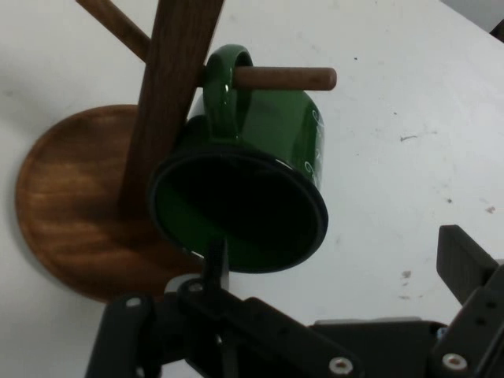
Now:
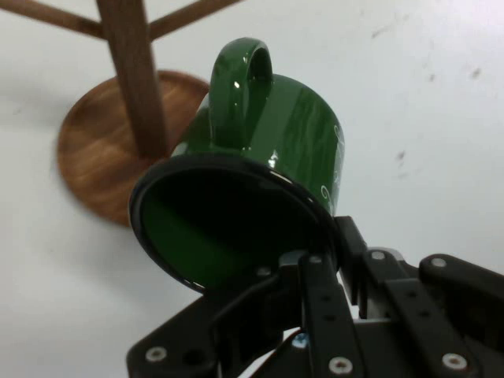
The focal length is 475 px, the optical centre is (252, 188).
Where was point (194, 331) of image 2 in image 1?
on the gripper
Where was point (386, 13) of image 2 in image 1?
[415, 124]
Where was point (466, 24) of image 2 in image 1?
[487, 160]
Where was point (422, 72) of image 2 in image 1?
[440, 194]
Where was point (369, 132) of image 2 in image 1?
[378, 239]
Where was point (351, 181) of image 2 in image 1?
[350, 287]
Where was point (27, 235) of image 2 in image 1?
out of view
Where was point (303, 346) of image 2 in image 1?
on the gripper
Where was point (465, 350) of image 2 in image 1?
on the gripper
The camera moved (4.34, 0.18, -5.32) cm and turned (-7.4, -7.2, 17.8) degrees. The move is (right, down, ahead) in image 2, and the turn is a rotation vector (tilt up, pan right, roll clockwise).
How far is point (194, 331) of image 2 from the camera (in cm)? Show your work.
In image 1: it moves with the camera, so can't triangulate
Estimated depth ≈ 11.7 cm
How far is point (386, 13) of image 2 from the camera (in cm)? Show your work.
In image 1: (415, 124)
Lens distortion: small
With the camera's turn undone = (415, 124) rotated by (7.4, 7.2, -17.8) degrees = (451, -5)
Shift in x = 451 - 386 = 65 px
Pixels from centre = 451 - 252 = 199 px
Depth = (focal length * move right - pixels from centre * move ahead) / shift = (475 * 4.34 - 199 * (-5.32)) / 65 = (2061.5 - (-1058.68)) / 65 = 3120.18 / 65 = 48.0 cm
